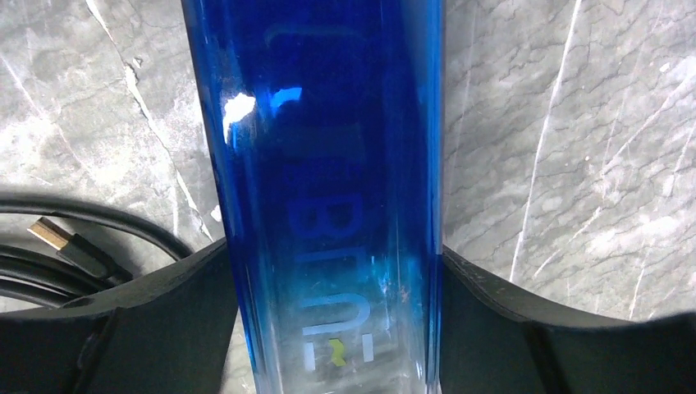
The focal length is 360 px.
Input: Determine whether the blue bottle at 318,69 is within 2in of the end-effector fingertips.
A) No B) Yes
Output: A) No
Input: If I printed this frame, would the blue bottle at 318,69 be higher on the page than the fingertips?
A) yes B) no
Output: A) yes
